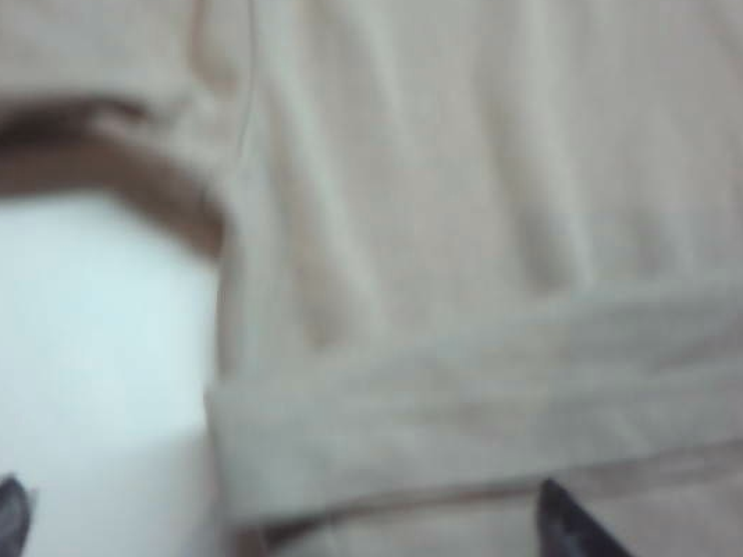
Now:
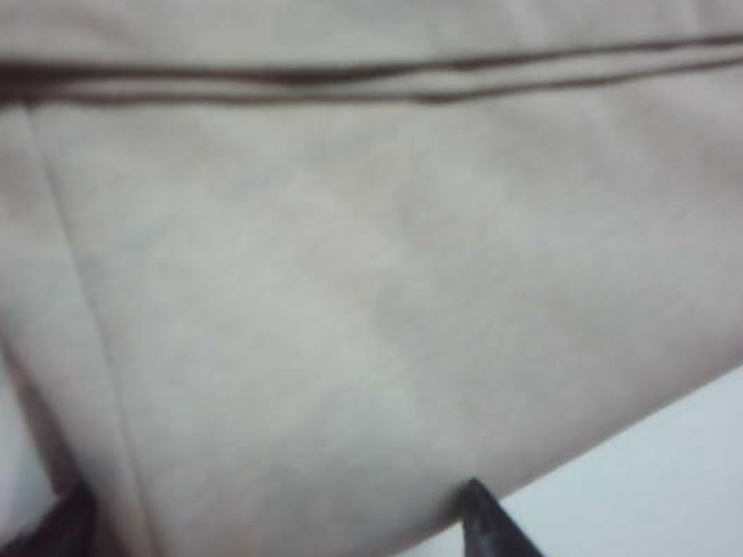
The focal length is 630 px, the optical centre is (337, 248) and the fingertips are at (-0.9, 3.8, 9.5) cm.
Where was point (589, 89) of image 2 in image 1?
[686, 479]
